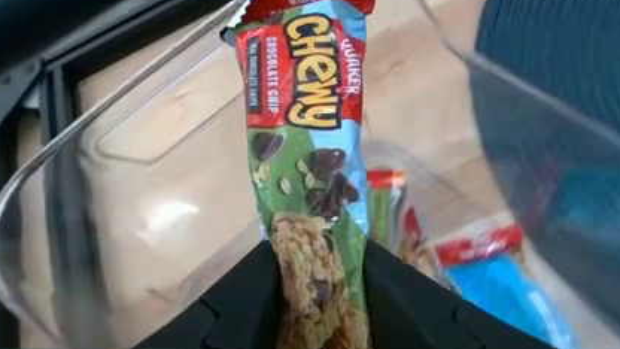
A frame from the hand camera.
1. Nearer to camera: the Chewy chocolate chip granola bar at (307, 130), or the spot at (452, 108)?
The Chewy chocolate chip granola bar at (307, 130).
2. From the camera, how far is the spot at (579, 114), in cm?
23.2 cm.
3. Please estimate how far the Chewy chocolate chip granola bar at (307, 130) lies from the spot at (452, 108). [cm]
17.0 cm.
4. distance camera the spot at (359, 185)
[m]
0.097 m.
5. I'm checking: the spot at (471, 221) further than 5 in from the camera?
Yes.
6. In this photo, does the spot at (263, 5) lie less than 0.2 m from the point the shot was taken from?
Yes.
